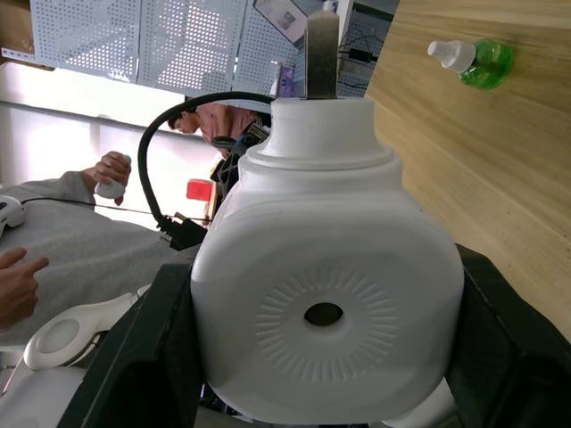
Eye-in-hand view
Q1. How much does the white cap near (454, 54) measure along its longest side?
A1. 43 mm

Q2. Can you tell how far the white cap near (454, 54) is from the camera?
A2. 334 mm

